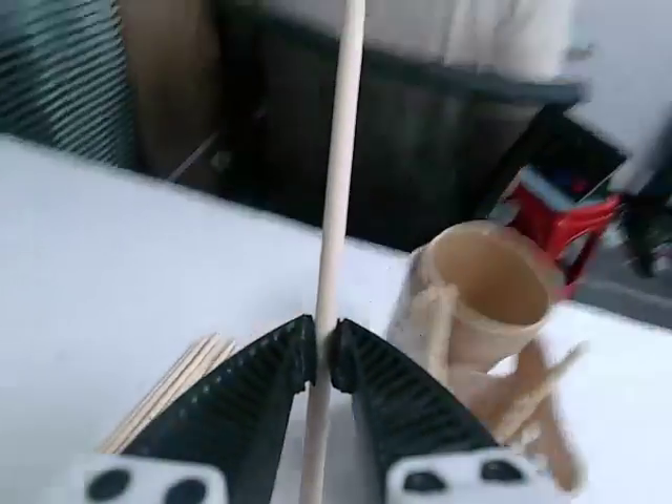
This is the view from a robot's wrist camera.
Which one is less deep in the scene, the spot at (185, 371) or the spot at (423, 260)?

Looks like the spot at (423, 260).

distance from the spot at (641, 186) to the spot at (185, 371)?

roughly 219.3 centimeters

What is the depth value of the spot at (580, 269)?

I'd say 143.9 centimeters.

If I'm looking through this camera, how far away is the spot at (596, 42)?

About 171.6 centimeters from the camera.

